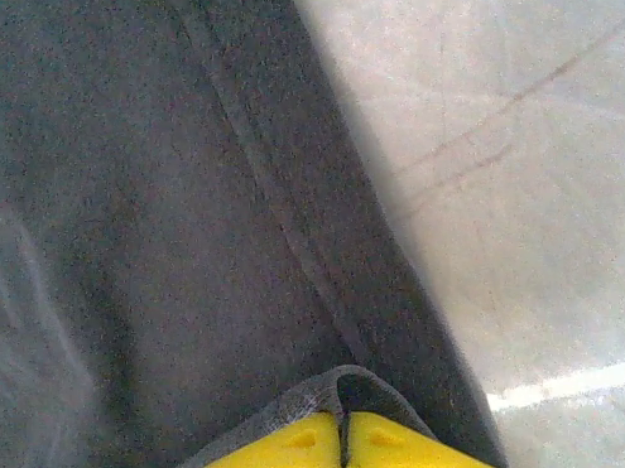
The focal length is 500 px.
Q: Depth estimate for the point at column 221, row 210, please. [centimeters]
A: roughly 12.2 cm
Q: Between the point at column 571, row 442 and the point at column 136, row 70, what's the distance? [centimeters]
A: roughly 12.9 cm
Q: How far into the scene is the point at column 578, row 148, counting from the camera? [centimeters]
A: roughly 8.2 cm
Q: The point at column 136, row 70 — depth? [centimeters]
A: roughly 12.0 cm
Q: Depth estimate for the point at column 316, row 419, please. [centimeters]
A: roughly 8.5 cm
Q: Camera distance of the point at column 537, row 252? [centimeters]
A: roughly 9.1 cm
